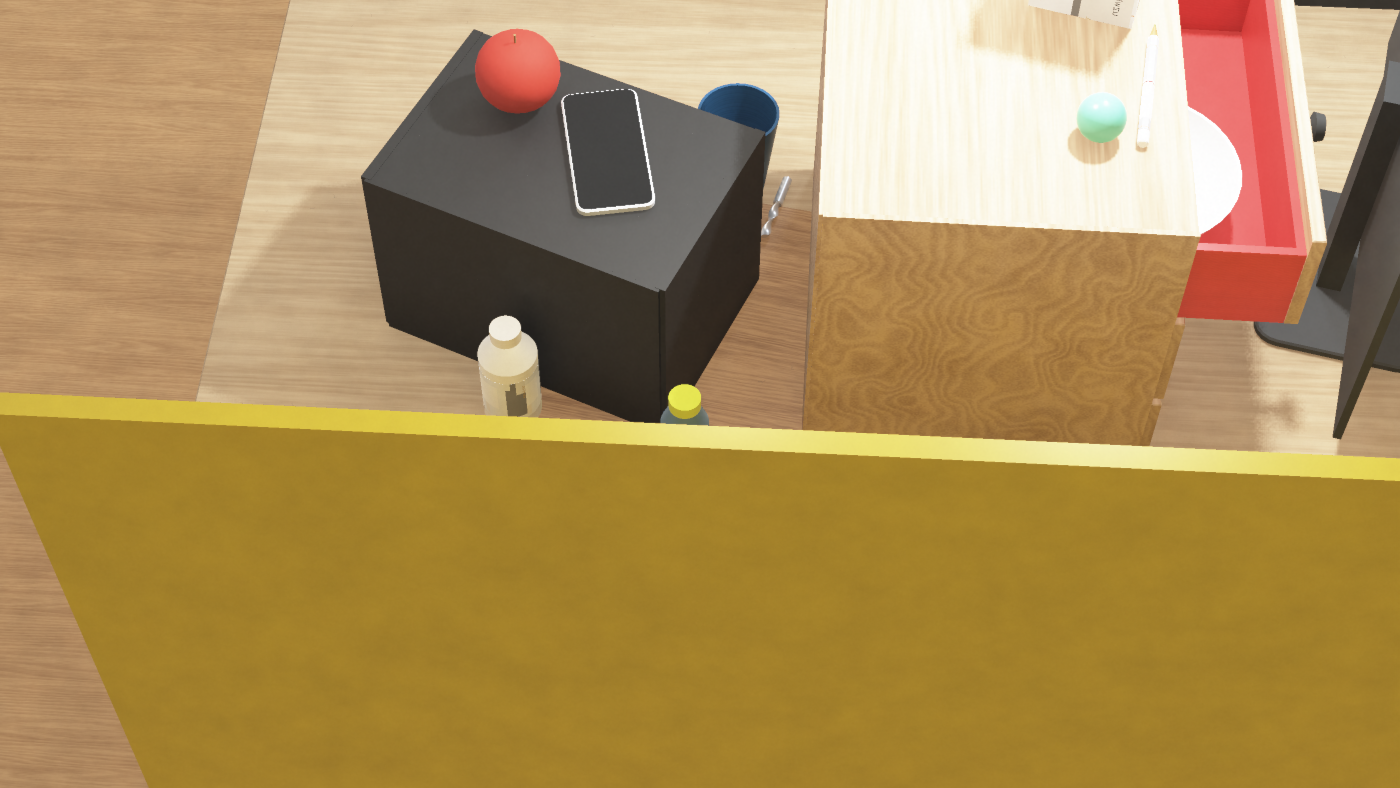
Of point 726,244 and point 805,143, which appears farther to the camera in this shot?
point 805,143

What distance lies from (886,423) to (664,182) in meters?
0.31

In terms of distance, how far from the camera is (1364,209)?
214.6cm

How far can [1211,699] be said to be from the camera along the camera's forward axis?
1856 mm

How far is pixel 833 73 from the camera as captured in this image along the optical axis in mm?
1932

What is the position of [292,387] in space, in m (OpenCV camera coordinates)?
(-0.404, -0.006, 2.177)

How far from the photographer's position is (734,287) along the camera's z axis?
218.5 cm

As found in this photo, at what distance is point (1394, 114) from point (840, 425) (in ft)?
1.93

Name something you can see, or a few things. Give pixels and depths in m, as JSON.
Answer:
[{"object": "bottle", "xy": [509, 371], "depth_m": 2.077}, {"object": "phone", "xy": [607, 152], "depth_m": 2.059}]

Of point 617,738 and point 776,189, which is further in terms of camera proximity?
point 776,189

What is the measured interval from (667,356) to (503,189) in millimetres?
218

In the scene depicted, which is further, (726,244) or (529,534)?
(726,244)

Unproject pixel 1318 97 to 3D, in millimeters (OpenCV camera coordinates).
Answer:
(682, -327, 2422)

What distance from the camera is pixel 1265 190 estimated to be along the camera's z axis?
198.5 cm

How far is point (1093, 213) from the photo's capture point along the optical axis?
6.026 feet

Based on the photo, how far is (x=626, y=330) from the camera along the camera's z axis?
2038 mm

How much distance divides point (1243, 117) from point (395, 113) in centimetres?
90.8

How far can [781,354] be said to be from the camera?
2205mm
